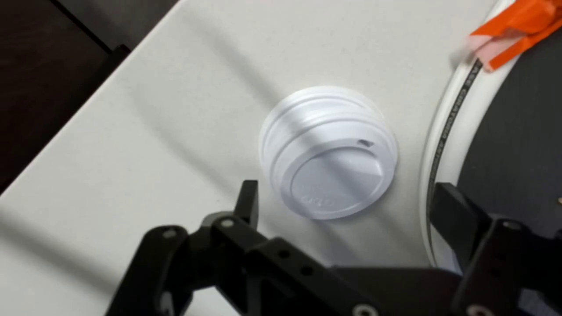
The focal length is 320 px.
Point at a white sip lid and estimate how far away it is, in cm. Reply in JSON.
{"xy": [328, 150], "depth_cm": 19.2}
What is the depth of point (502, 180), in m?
0.215
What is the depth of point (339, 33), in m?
0.183
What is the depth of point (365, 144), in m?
0.192
